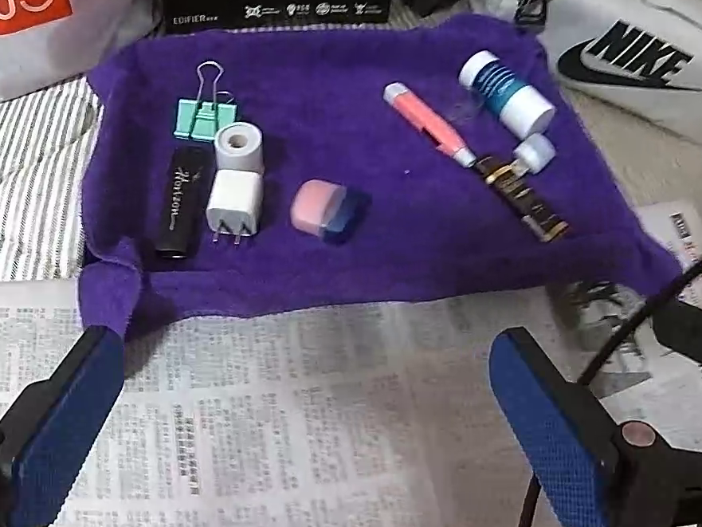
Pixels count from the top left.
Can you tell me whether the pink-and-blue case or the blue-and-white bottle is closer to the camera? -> The pink-and-blue case.
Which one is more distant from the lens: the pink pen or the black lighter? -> The pink pen.
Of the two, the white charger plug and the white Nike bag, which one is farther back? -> The white Nike bag.
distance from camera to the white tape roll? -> 0.306 m.
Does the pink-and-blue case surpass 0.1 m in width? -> No.
